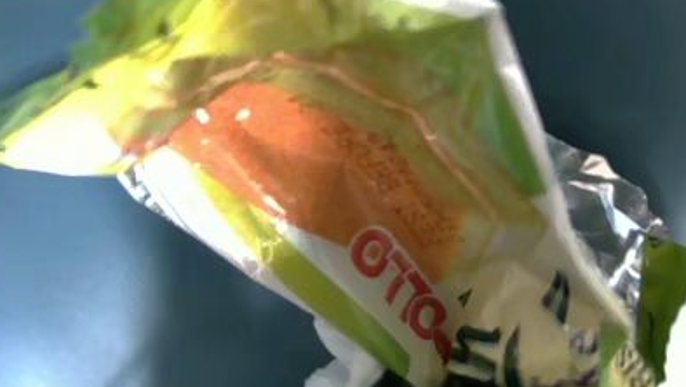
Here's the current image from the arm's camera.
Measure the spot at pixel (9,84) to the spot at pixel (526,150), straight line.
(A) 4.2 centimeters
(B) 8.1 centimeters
(B) 8.1 centimeters
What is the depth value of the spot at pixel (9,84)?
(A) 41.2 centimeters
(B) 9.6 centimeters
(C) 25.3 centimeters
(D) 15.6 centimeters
(B) 9.6 centimeters
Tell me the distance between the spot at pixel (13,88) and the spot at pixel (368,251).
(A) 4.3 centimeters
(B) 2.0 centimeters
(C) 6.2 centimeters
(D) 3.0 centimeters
(C) 6.2 centimeters
